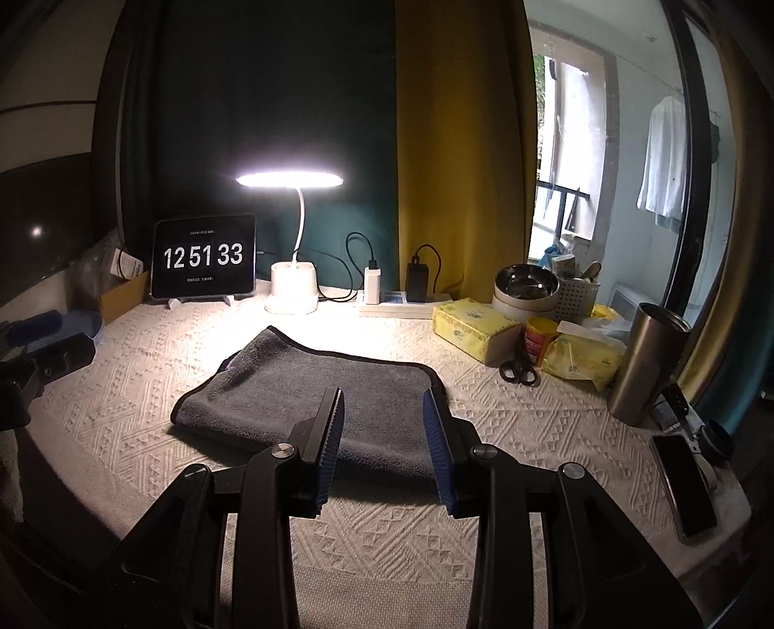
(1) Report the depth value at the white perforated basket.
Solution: 46.9 cm
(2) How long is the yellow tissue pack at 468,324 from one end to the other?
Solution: 14.7 cm
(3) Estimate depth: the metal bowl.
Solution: 49.2 cm
